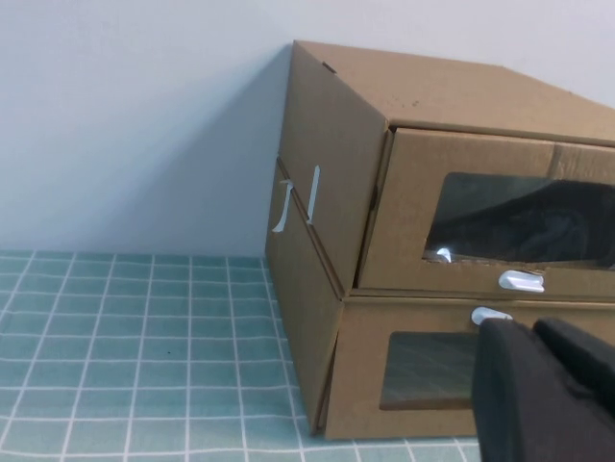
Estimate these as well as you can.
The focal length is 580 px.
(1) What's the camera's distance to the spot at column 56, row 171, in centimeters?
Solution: 68.8 cm
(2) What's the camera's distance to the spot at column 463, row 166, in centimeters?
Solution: 40.8 cm
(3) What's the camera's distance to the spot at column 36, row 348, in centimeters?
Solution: 55.9 cm
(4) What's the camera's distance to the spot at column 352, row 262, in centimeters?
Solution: 43.3 cm
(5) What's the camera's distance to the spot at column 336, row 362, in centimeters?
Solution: 46.4 cm
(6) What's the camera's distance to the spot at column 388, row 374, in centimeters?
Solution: 48.4 cm
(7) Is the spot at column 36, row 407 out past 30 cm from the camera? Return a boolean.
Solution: true
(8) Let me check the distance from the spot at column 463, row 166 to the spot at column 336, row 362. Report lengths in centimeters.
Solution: 18.1 cm
